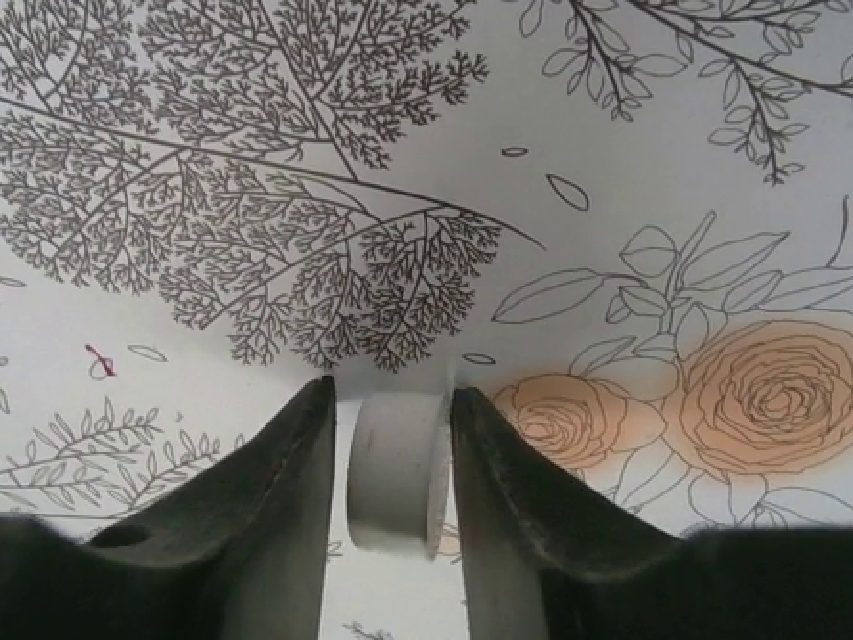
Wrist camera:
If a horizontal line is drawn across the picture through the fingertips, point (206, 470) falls below it.
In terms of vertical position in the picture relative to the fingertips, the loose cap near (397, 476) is further down.
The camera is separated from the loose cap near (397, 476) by 13.5 centimetres.
